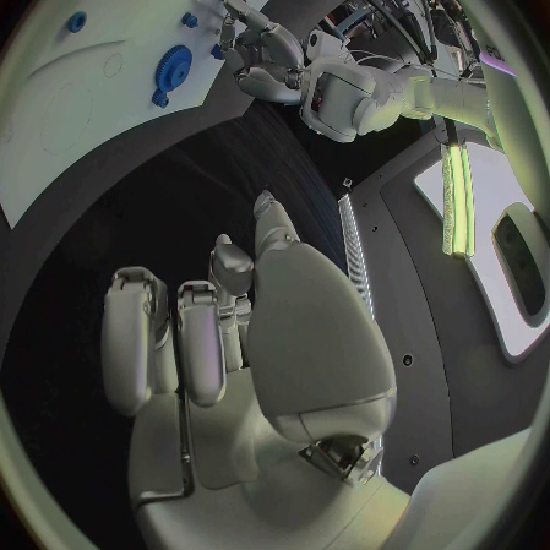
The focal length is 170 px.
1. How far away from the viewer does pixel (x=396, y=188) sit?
188 centimetres
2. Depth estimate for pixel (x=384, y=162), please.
227 centimetres
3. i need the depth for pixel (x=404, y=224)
158 centimetres
